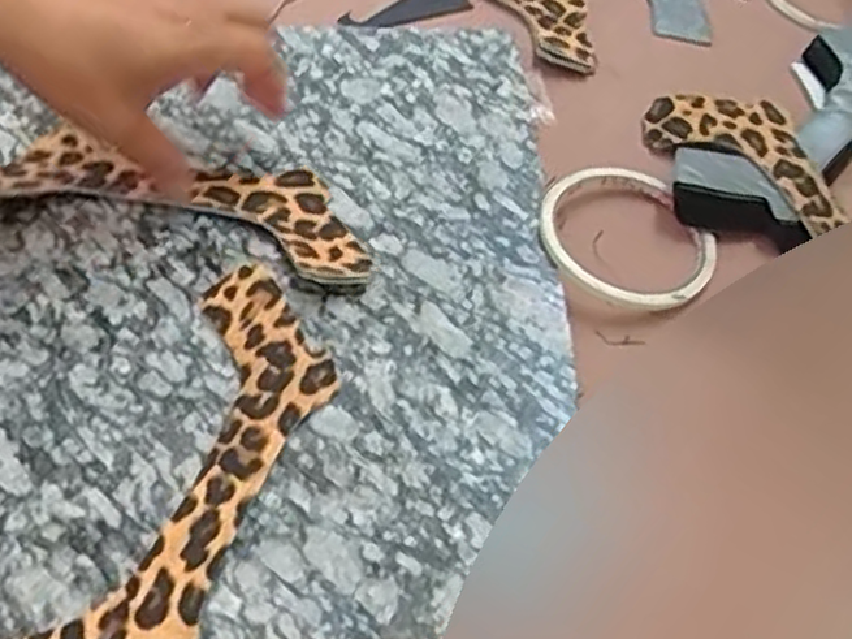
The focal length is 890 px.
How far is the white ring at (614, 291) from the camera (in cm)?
44.4
